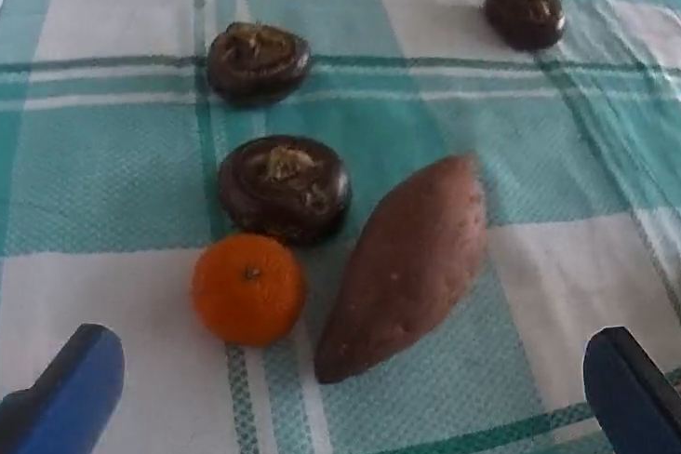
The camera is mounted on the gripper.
Query: Would you mind estimating how wide the sweet potato at column 419, row 250 is?
Result: Something like 3.5 centimeters.
Query: Would you mind estimating how wide the bright orange at column 248, row 288 is?
Result: Something like 3.3 centimeters.
Query: depth from camera for the sweet potato at column 419, row 250
Result: I'd say 16.8 centimeters.
Query: Tell me the distance from the camera to the bright orange at column 248, row 288.
Result: 15.9 centimeters, roughly.
